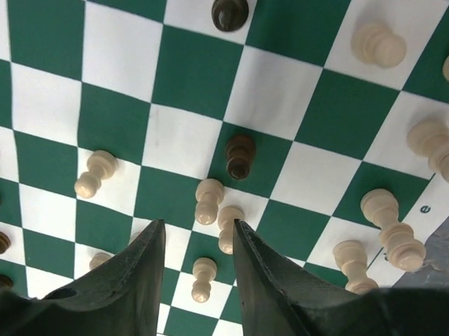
Operator: To move the pale pawn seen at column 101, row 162 to the centre of the picture, should it be slid left or right?
Robot: right
Operator: From the camera's view, to sweep the pale pawn away from the gripper, do you sweep to the left?
Robot: yes
